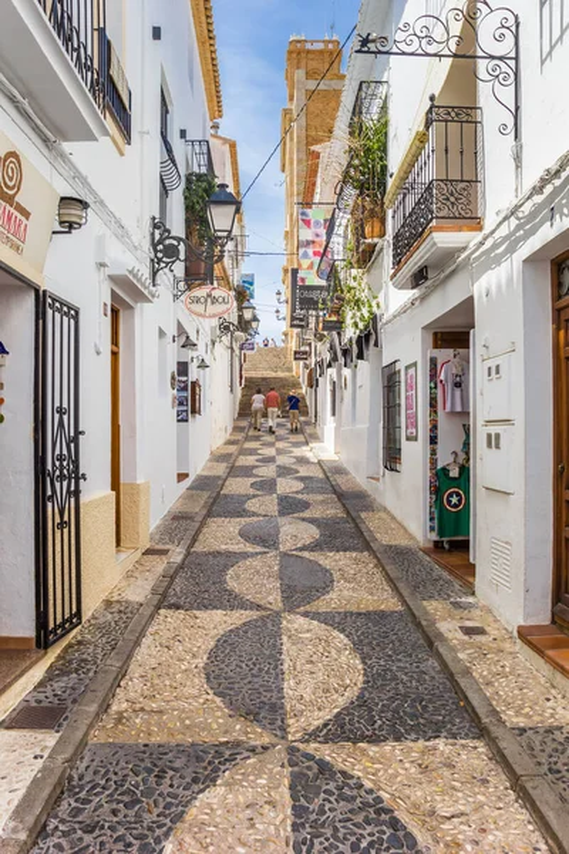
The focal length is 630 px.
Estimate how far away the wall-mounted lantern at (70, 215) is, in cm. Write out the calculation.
Opposite edges: (70, 196), (70, 233)
Actual size ≈ 25.1 cm
Size in the image = 233 - 196 = 37 px
Distance = focal length · actual size / size in the image = 630 · 25.1 / 37 = 427.4 cm
